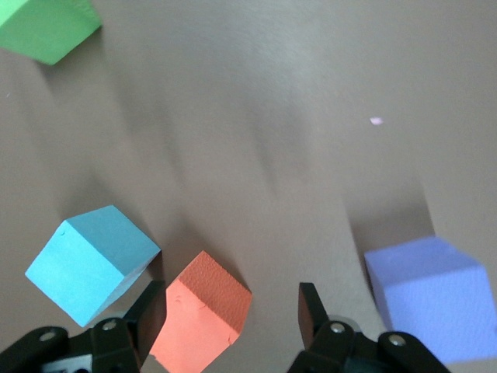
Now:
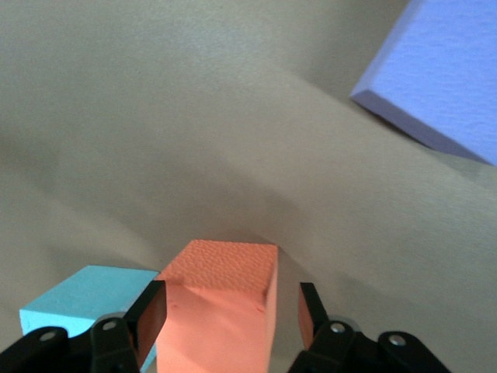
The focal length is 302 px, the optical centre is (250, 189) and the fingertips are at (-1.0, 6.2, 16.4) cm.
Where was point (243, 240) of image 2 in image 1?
[234, 274]
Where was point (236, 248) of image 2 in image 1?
[228, 280]
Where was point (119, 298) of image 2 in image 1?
[133, 258]
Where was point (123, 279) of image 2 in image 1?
[136, 240]
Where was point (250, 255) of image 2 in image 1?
[236, 293]
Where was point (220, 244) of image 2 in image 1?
[219, 268]
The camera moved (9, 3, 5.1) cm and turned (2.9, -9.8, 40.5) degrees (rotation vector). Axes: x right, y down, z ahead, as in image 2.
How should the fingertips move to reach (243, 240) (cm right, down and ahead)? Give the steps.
In image 1: (234, 274)
Lens distortion: small
With the camera's turn undone = (234, 274) rotated by (-2.9, 9.8, -40.5) degrees = (349, 263)
Shift in x = 349 - 243 = 106 px
Pixels from centre = 349 - 250 = 99 px
Depth = (focal length * move right - pixels from centre * move ahead) / shift = (302 * 9 - 99 * 5.1) / 106 = (2718 - 504.9) / 106 = 2213.1 / 106 = 20.9 cm
Right of the camera = (x - centre x) * depth / focal length = (243 - 250) * 20.9 / 302 = -0.5 cm
Down from the camera = (y - centre y) * depth / focal length = (240 - 189) * 20.9 / 302 = 3.5 cm
Offset = (right, down, depth) - fingertips = (-0.5, 3.5, 20.9) - (-1.0, 6.2, 16.4) = (0.5, -2.7, 4.5) cm
Between the fingers? no
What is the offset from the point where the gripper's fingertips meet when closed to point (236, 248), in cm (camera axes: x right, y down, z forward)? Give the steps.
In image 1: (228, 280)
Lens distortion: small
With the camera's turn undone = (228, 280) rotated by (-2.9, 9.8, -40.5) degrees = (348, 272)
Shift in x = 348 - 236 = 112 px
Pixels from centre = 348 - 250 = 98 px
Depth = (focal length * move right - pixels from centre * move ahead) / shift = (302 * 9 - 98 * 5.1) / 112 = (2718 - 499.8) / 112 = 2218.2 / 112 = 19.8 cm
Right of the camera = (x - centre x) * depth / focal length = (236 - 250) * 19.8 / 302 = -0.9 cm
Down from the camera = (y - centre y) * depth / focal length = (248 - 189) * 19.8 / 302 = 3.9 cm
Offset = (right, down, depth) - fingertips = (-0.9, 3.9, 19.8) - (-1.0, 6.2, 16.4) = (0.1, -2.3, 3.4) cm
Between the fingers? no
